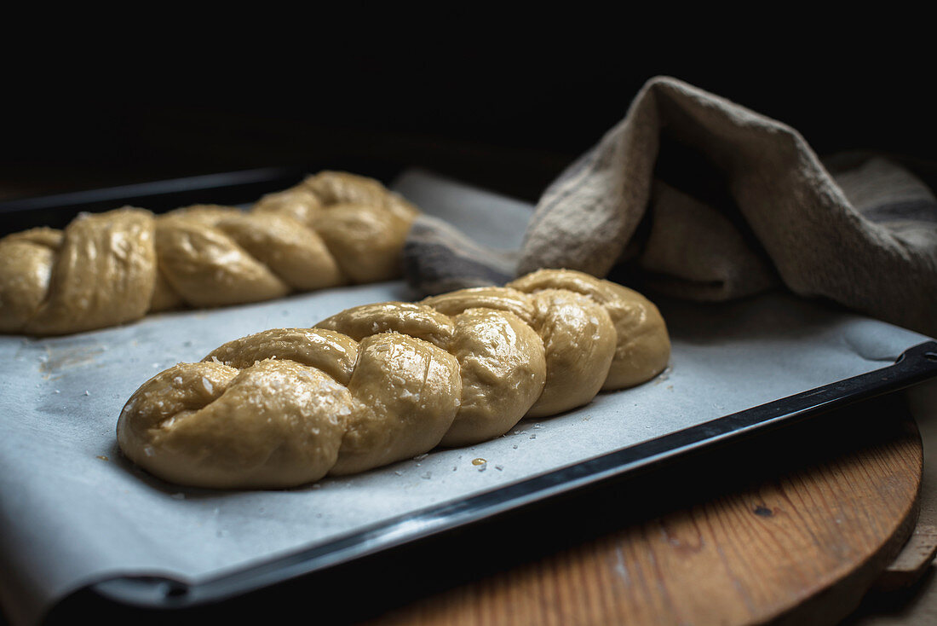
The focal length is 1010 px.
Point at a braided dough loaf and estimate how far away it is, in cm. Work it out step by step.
Location: (391, 382)
Endpoints: (121, 442), (661, 322)
Size in pixels = √((661 − 121)² + (442 − 322)²) = 553 px
Physical size ≈ 26.0 cm
Distance = focal length × physical size ÷ size in pixels = 1010 × 26.0 ÷ 553 = 47.5 cm
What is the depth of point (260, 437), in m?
0.437
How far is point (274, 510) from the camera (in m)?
0.427
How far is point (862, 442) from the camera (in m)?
0.490
